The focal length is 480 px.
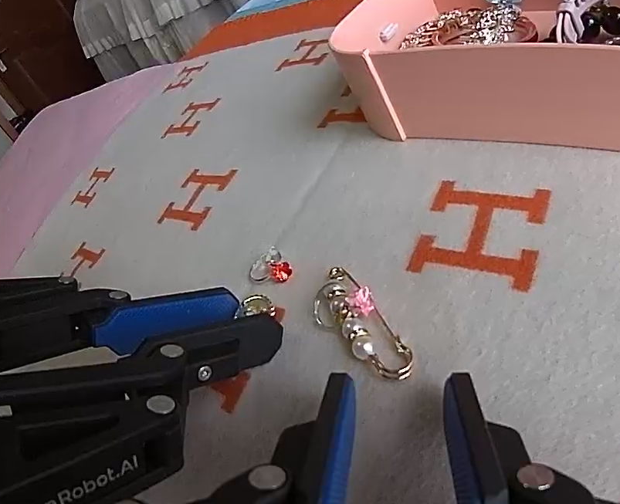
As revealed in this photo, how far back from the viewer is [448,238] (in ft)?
0.538

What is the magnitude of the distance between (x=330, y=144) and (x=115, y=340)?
0.472 ft

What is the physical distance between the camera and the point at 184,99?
1.322 feet

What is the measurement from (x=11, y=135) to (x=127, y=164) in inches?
98.53

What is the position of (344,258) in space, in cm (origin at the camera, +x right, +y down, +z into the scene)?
(1.3, 0.3, 18.3)

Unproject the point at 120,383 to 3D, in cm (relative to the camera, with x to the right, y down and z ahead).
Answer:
(-5.0, 3.3, 11.2)

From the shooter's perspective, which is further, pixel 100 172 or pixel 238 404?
pixel 100 172

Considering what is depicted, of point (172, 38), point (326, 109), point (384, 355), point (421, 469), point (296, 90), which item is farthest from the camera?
point (172, 38)

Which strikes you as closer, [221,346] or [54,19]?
[221,346]

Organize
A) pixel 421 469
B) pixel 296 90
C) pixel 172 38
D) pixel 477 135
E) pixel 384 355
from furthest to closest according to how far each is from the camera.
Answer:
1. pixel 172 38
2. pixel 296 90
3. pixel 477 135
4. pixel 384 355
5. pixel 421 469

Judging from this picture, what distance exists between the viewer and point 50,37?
274.8 centimetres

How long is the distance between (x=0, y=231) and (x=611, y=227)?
1222 millimetres

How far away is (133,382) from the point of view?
0.376ft

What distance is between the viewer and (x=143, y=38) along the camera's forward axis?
1720 millimetres

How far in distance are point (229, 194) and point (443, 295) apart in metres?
0.145

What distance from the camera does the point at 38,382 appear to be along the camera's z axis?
103mm

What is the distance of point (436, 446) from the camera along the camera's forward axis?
12.1cm

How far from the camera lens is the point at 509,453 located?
0.084 metres

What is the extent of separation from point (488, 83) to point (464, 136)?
33 mm

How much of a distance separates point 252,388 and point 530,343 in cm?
9.7

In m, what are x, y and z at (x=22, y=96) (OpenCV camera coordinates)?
(-2.039, -1.049, 2.703)

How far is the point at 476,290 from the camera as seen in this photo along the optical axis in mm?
145

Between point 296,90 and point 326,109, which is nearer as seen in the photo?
point 326,109
